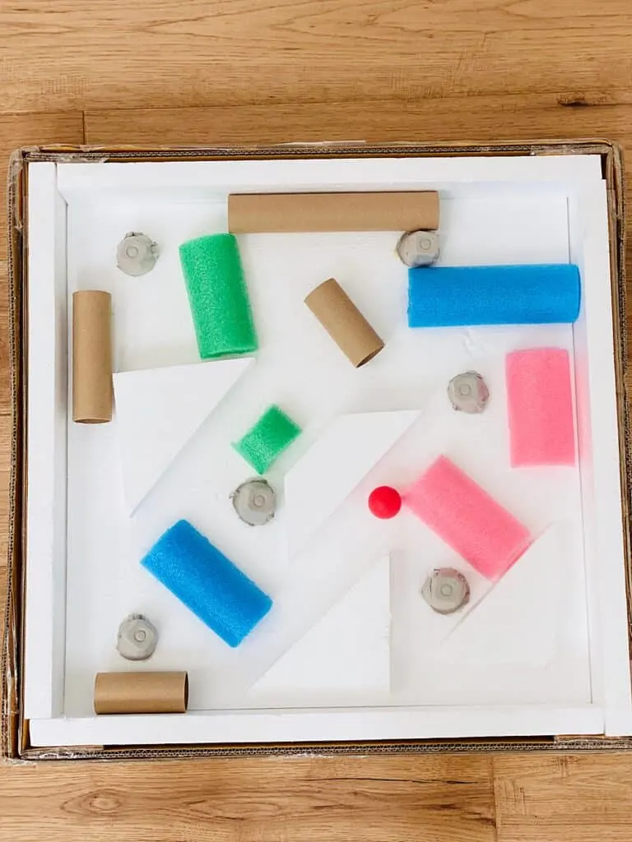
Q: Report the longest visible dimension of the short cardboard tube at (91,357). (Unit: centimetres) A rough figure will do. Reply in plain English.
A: I'd put the short cardboard tube at (91,357) at 14 cm.
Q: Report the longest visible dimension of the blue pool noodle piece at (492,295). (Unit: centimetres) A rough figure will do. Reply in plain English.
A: I'd put the blue pool noodle piece at (492,295) at 18 cm.
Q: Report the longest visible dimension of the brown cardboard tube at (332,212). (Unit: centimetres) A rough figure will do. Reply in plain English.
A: I'd put the brown cardboard tube at (332,212) at 22 cm.
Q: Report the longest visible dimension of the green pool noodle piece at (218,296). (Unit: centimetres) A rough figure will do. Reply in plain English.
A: I'd put the green pool noodle piece at (218,296) at 13 cm.
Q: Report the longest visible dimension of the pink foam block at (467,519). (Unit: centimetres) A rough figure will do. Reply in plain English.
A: I'd put the pink foam block at (467,519) at 13 cm.
